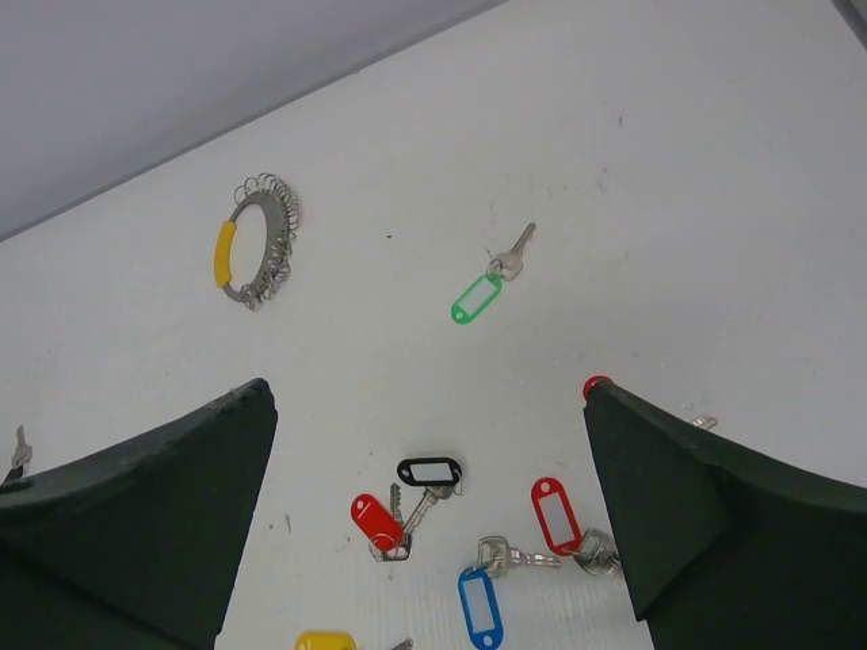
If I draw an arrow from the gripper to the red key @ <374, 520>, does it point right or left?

left

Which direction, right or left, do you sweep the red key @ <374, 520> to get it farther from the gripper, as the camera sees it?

left

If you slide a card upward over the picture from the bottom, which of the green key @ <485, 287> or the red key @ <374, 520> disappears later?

the green key

